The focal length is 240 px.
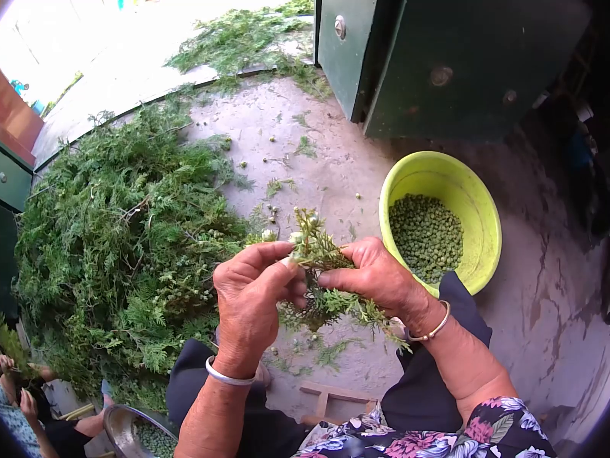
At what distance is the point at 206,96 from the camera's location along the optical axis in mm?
880

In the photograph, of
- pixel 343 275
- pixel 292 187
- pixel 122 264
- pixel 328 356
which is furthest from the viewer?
pixel 292 187

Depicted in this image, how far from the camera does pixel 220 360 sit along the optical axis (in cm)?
19.4

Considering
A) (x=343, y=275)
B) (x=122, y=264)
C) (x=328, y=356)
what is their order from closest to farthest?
1. (x=343, y=275)
2. (x=122, y=264)
3. (x=328, y=356)

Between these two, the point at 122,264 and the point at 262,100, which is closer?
the point at 122,264

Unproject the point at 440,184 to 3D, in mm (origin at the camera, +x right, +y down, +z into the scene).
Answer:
(502, -160, 751)

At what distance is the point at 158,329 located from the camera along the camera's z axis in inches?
19.24

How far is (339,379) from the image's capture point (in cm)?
62.9

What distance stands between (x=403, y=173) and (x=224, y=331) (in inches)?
25.97

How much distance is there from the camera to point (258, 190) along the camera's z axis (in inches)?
30.89

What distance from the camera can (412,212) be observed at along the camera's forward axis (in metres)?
0.78

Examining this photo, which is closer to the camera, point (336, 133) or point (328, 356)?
point (328, 356)

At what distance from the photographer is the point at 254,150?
816 millimetres

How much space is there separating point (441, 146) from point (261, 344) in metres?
1.04

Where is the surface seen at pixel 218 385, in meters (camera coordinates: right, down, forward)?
(-0.086, 0.159, 0.187)

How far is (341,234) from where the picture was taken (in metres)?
0.77

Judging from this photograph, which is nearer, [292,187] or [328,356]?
[328,356]

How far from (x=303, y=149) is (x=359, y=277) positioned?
695 millimetres

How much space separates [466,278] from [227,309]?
0.73 meters

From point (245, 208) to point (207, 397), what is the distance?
2.082ft

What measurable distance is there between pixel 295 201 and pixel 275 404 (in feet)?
2.26

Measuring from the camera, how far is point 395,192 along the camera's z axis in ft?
2.54

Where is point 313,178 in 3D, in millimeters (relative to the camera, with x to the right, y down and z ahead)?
(31, -174, 805)
